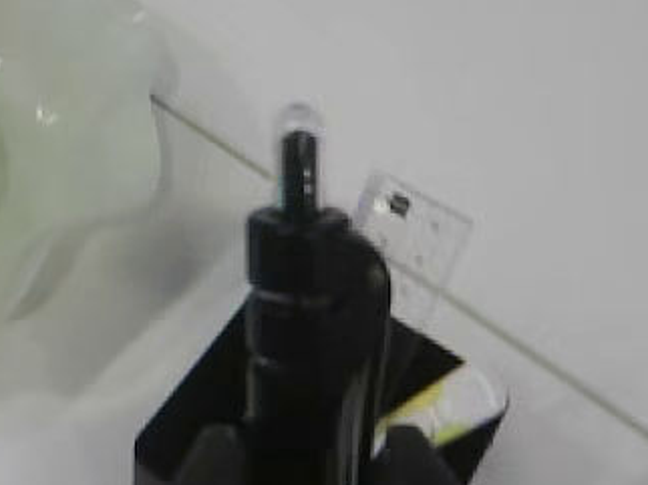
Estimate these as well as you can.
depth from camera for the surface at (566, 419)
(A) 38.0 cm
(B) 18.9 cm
(A) 38.0 cm
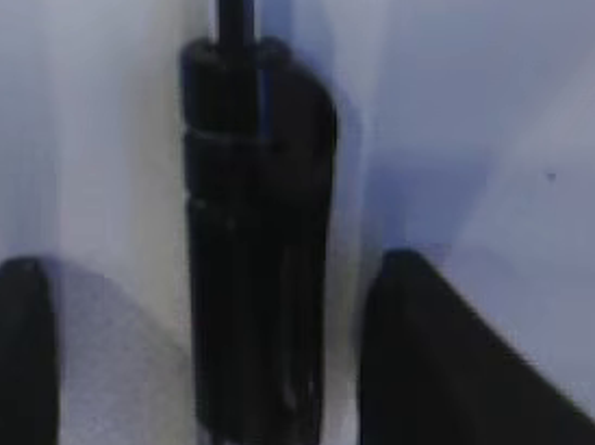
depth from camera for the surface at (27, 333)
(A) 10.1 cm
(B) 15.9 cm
(A) 10.1 cm
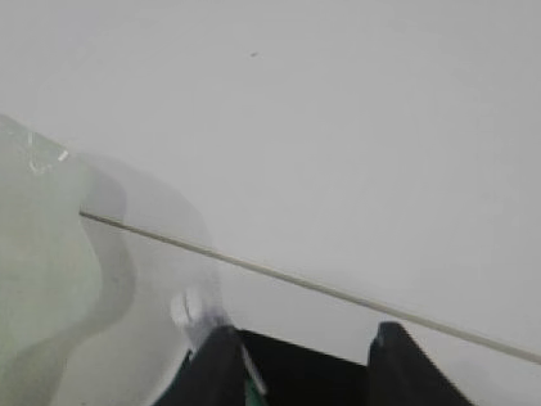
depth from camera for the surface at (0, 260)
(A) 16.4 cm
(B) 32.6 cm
(B) 32.6 cm
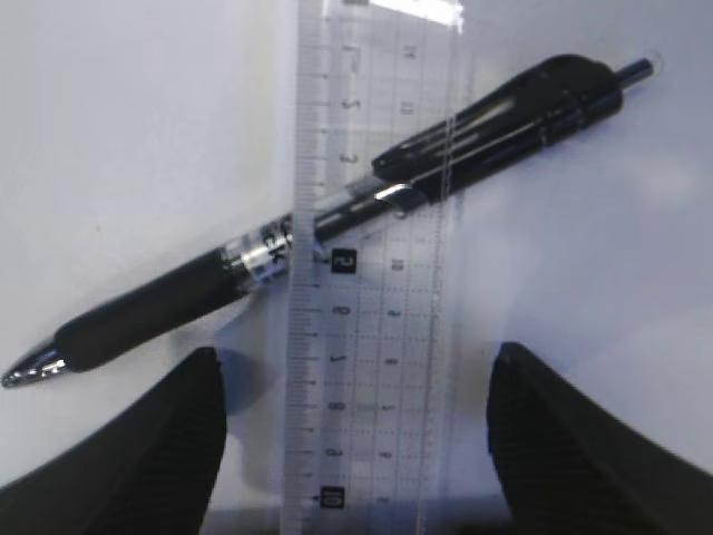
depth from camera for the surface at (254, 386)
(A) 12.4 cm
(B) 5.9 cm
(A) 12.4 cm
